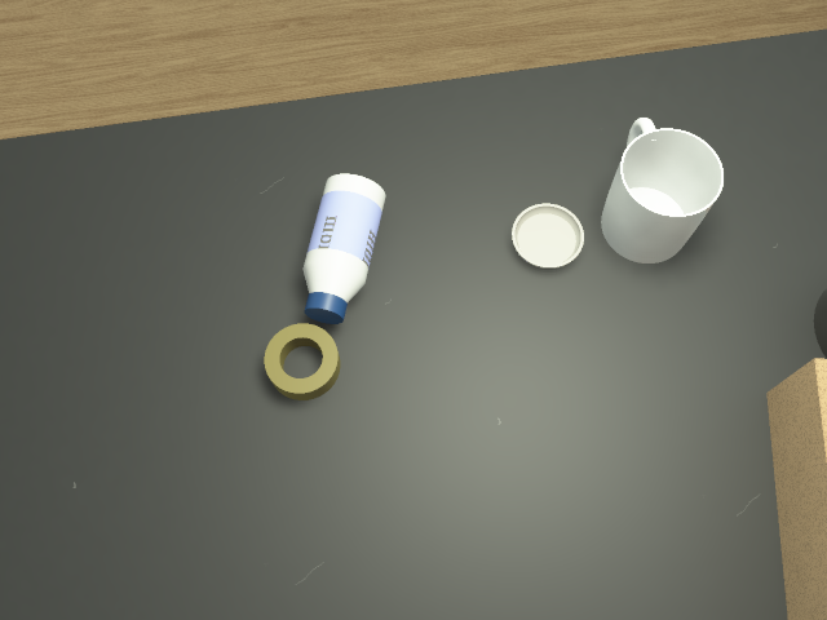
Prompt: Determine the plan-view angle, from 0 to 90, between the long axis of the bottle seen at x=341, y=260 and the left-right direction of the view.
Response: 79 deg

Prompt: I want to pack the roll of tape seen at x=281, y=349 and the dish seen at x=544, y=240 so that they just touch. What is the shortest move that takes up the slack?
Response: 16.0 centimeters

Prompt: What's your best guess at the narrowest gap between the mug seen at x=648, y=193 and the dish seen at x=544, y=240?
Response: 1.7 centimeters

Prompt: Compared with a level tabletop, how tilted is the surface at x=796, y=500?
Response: 90 deg

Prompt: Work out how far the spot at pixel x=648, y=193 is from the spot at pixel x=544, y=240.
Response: 9.7 centimeters

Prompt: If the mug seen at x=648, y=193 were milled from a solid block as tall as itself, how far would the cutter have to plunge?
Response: 7.9 centimeters

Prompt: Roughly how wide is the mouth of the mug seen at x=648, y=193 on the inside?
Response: 7.0 centimeters

